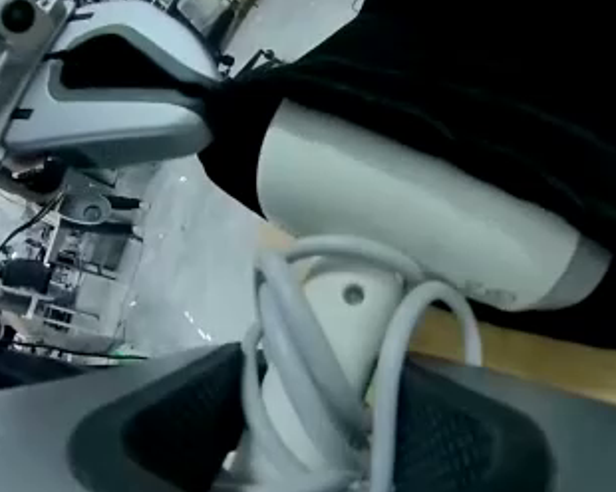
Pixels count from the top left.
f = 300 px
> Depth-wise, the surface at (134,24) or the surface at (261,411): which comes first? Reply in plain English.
Weighing the surface at (134,24) against the surface at (261,411) for camera distance, the nearer is the surface at (261,411).
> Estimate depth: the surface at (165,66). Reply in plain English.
The z-distance from the camera to the surface at (165,66) is 10.9cm.
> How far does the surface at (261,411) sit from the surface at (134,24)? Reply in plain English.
The distance separating the surface at (134,24) and the surface at (261,411) is roughly 17.5cm.
